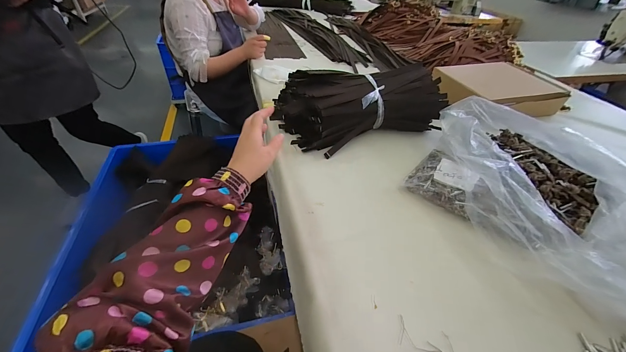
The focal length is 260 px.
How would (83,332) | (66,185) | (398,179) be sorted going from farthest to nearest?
(66,185), (398,179), (83,332)

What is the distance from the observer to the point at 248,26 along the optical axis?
137.6cm

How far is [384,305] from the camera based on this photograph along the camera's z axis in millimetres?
382

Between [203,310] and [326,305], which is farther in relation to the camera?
[203,310]

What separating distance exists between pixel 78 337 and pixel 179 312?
87 millimetres

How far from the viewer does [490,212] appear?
46.9 cm

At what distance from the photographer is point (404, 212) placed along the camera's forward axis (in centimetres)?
52.2

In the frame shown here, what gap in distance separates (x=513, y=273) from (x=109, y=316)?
1.746ft

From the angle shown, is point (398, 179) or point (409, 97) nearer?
point (398, 179)

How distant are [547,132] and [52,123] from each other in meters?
1.679

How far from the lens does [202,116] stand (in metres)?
1.445

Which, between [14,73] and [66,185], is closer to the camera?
[14,73]

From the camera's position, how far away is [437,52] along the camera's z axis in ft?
3.845

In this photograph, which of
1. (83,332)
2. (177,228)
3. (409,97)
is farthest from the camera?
(409,97)

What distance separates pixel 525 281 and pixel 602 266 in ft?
0.298

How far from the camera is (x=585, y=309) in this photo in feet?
1.219

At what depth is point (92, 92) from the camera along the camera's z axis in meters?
1.120

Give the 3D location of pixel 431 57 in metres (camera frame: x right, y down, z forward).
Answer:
(0.526, -0.525, 1.172)

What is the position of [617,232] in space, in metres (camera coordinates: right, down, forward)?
(0.486, 0.091, 0.422)

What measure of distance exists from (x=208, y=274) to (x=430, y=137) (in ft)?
2.098

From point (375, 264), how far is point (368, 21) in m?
1.609

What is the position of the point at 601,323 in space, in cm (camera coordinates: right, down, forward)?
(40.1, 20.5, 36.8)

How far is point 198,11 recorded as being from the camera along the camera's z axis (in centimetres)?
103.8
